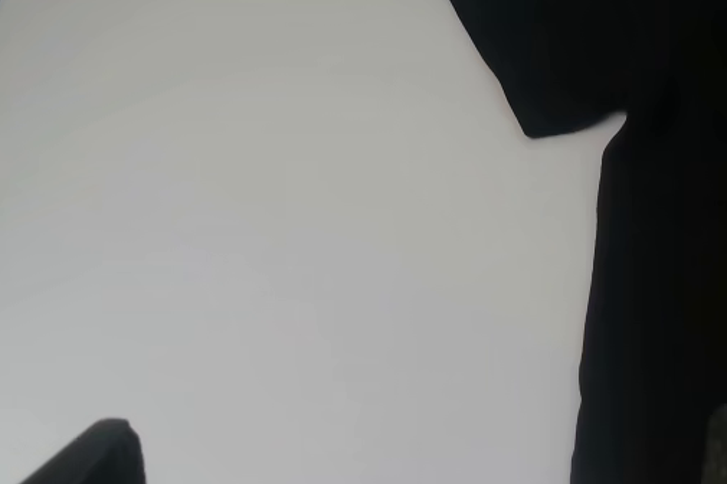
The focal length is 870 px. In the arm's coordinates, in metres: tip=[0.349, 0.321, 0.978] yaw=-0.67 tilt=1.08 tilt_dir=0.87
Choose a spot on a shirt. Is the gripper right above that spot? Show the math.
Shirt: at (688, 202)
Spot straight below the gripper: below the picture
Gap right in the picture ≈ 0.175 m
Gap up in the picture ≈ 0.253 m
Picture right, in the arm's axes = (cos(yaw), sin(yaw)) = (cos(-0.67), sin(-0.67)) = (0.784, -0.621)
Picture up, in the arm's axes = (-sin(yaw), cos(yaw)) = (0.621, 0.784)
Move = gap right × picture right + gap up × picture up = 0.175 × (0.784, -0.621) + 0.253 × (0.621, 0.784) = (0.294, 0.090) m
Target = tip + move = (0.349, 0.321) + (0.294, 0.090) = (0.643, 0.411) m
Distance to move = √(0.294² + 0.090²) = 0.307 m
Lined up (within 0.02 m)? 0.307 ≥ 0.02, so no
